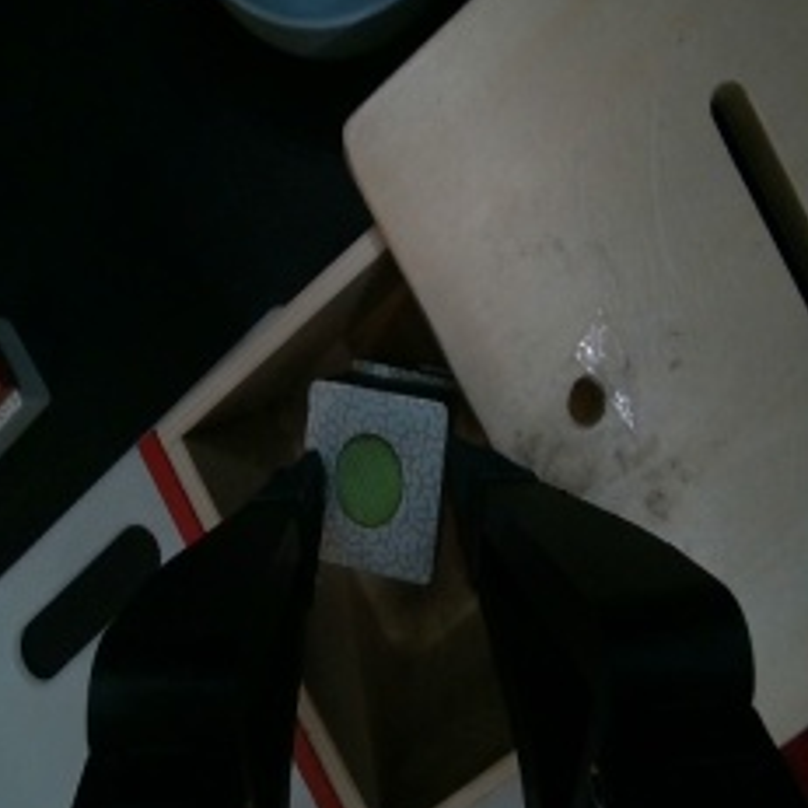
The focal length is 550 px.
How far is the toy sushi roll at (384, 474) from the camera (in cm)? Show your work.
Physical span: about 2.8 cm
Edges: (328, 471), (443, 479)
Span in pixels = sqrt((443 - 328)^2 + (479 - 471)^2) = 115 px
Depth = focal length * physical span / span in pixels = 550 * 2.8 / 115 = 13.4 cm
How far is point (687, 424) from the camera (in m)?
0.138
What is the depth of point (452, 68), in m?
0.140
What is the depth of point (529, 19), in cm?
13.8
